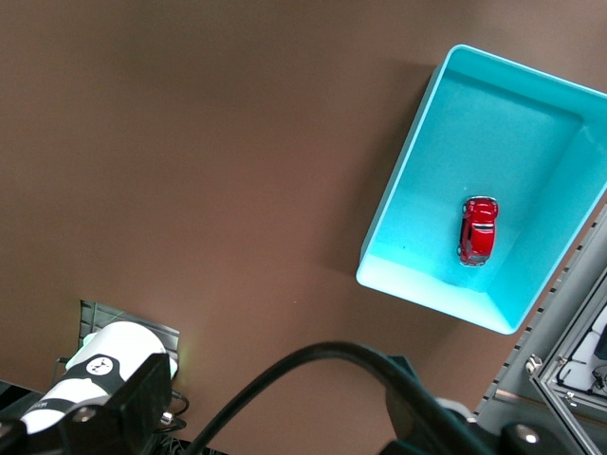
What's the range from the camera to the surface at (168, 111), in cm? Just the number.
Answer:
53.3
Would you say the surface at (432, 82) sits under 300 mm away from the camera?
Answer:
No
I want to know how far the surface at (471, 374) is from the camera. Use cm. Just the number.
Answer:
61.6
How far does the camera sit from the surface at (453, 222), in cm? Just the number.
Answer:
54.9
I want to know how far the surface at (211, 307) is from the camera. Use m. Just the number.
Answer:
0.628
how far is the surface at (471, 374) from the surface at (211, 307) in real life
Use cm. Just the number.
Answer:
45.6
